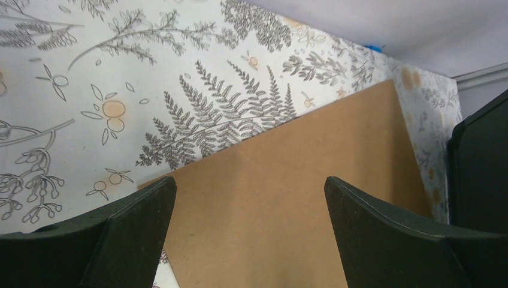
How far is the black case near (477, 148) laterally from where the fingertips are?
To be in line with the black case near (477, 148), the fingertips should slide 33.2 cm right.
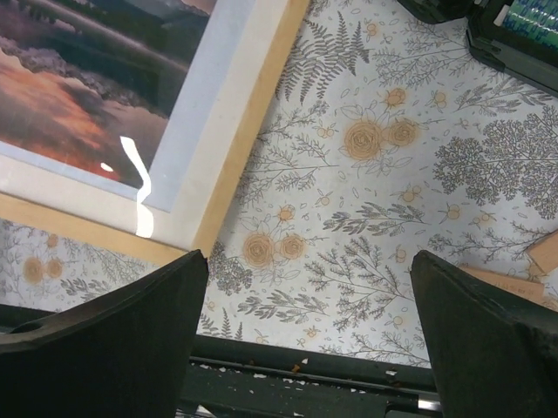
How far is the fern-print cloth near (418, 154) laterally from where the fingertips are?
To be in line with the fern-print cloth near (418, 154), the fingertips should slide 11.3 cm right.
